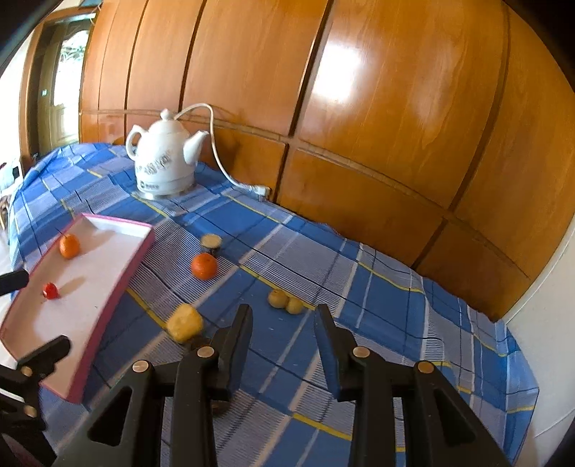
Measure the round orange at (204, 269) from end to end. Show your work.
True span ≈ 3.9 cm
Endpoints: (204, 252), (204, 280)
Apparent span = 280 - 252 = 28 px
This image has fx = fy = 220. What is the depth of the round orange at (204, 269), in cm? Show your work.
Depth = focal length · true span / apparent span = 220 · 3.9 / 28 = 30.6 cm
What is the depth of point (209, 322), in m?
0.261
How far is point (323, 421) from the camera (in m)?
0.192
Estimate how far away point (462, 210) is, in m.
0.351
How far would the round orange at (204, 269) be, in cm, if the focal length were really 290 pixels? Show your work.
Depth = focal length · true span / apparent span = 290 · 3.9 / 28 = 40.4 cm
